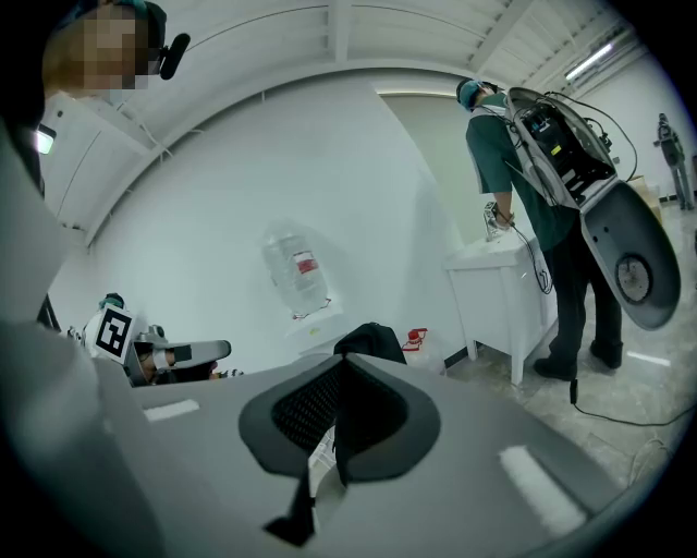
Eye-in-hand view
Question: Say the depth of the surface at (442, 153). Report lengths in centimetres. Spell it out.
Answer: One hundred twenty-seven centimetres.

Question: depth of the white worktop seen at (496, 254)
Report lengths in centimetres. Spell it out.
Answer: Sixty-seven centimetres.

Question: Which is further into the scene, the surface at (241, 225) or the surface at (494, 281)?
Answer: The surface at (241, 225).

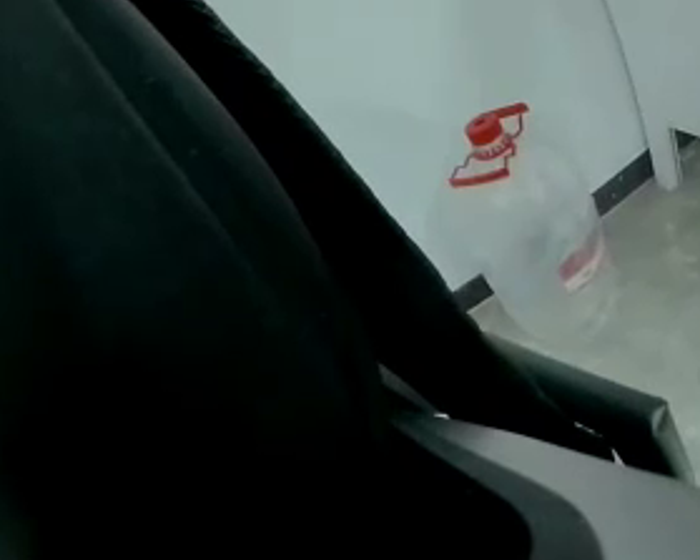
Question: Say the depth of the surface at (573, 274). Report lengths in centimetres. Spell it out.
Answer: Seventy-two centimetres.

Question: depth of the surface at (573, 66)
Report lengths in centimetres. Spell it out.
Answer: Seventy-one centimetres.

